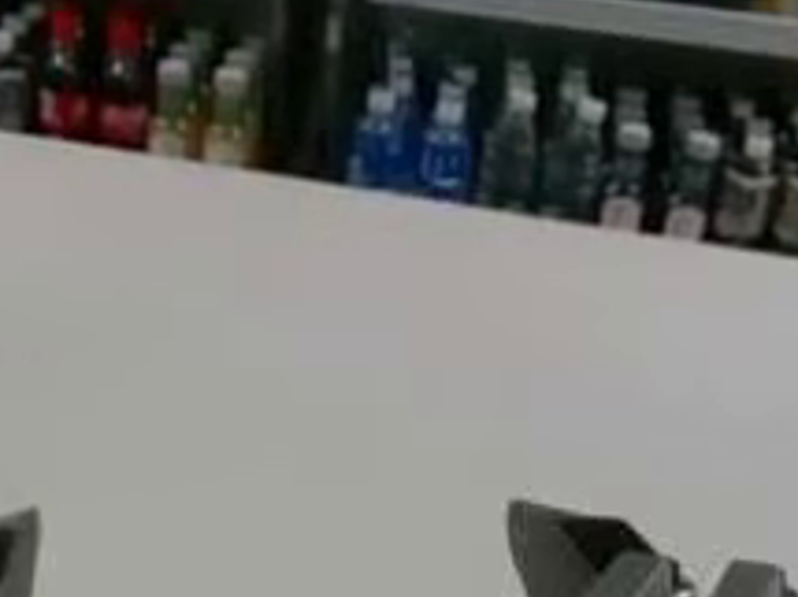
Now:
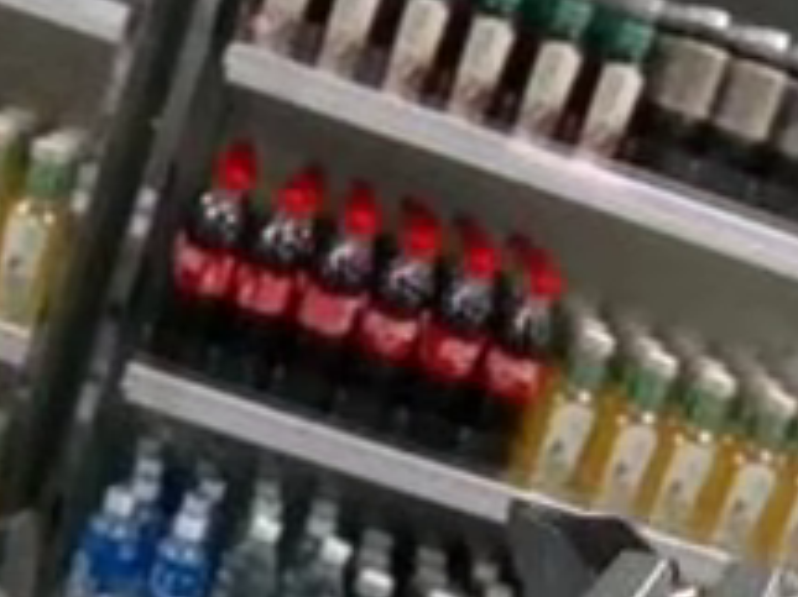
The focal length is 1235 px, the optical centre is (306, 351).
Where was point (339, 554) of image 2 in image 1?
[596, 112]
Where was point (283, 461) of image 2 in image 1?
[530, 32]
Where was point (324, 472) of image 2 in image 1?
[571, 36]
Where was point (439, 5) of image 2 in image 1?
out of view
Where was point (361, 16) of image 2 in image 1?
out of view
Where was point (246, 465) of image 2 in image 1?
[493, 46]
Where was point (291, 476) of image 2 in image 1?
[538, 48]
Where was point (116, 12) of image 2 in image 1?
out of view
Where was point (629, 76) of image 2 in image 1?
out of view
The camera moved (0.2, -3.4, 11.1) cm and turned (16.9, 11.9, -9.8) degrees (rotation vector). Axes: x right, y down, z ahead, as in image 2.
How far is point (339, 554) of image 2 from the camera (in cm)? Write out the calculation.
Match in image 1: (596, 112)
Lens distortion: small
Without the rotation = (596, 112) rotated by (-16.9, -11.9, 9.8) degrees = (337, 510)
Disparity in y = 510 - 554 = -44 px
Pixels from centre = 510 - 351 = 159 px
Depth = (focal length * move down - pixels from centre * move ahead) / disparity = (1235 * (-3.4) - 159 * 11.1) / (-44) = (-4199 - 1764.9) / (-44) = -5963.9 / (-44) = 135.5 cm
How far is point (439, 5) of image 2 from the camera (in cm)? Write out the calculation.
Match in image 1: out of view, so can't triangulate
Depth ≈ 129.2 cm
